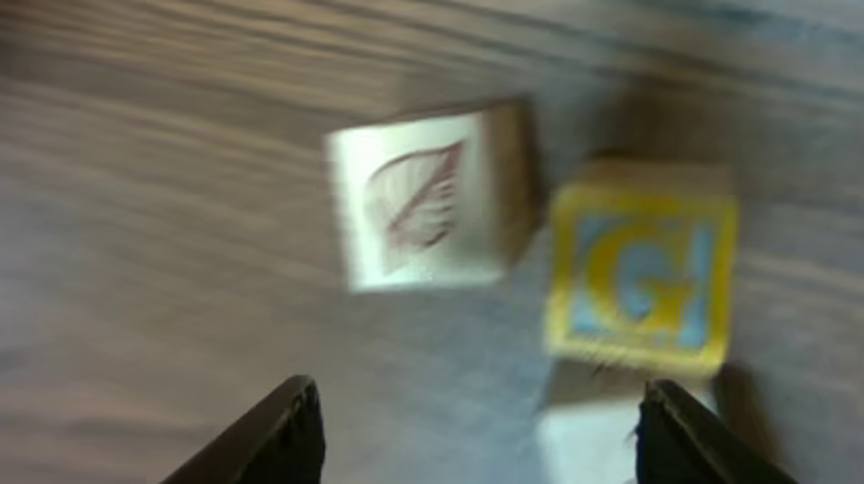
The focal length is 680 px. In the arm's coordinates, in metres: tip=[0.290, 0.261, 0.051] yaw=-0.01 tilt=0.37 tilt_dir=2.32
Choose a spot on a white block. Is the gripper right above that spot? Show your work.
White block: pixel (592, 407)
Spot straight below the gripper: (545, 284)
Gap right in the image ≈ 0.014 m
Gap up in the image ≈ -0.012 m
Image right, in the arm's axes = (cos(yaw), sin(yaw)) = (cos(-0.01), sin(-0.01)) = (1.000, -0.010)
Image up, in the arm's axes = (-sin(yaw), cos(yaw)) = (0.010, 1.000)
Move = gap right × image right + gap up × image up = 0.014 × (1.000, -0.010) + (-0.012) × (0.010, 1.000) = (0.014, -0.012) m
Target = tip + move = (0.290, 0.261) + (0.014, -0.012) = (0.304, 0.249) m
Distance to move = √(0.014² + (-0.012)²) = 0.018 m
Lined up (within 0.02 m)? 0.018 < 0.02, so yes
